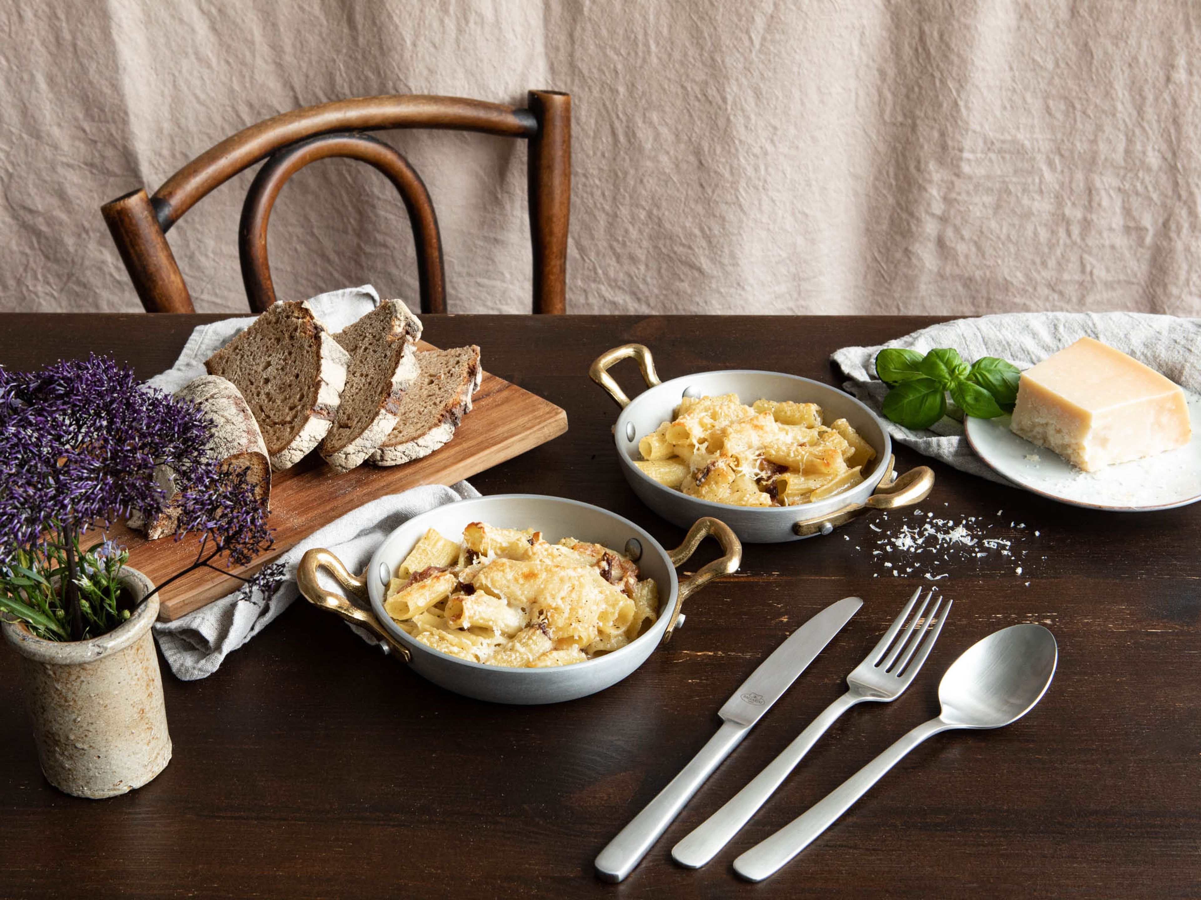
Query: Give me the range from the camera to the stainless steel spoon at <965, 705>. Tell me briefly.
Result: The camera is 0.722 meters from the stainless steel spoon at <965, 705>.
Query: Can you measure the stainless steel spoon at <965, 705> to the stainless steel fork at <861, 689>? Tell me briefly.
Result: 0.049 meters
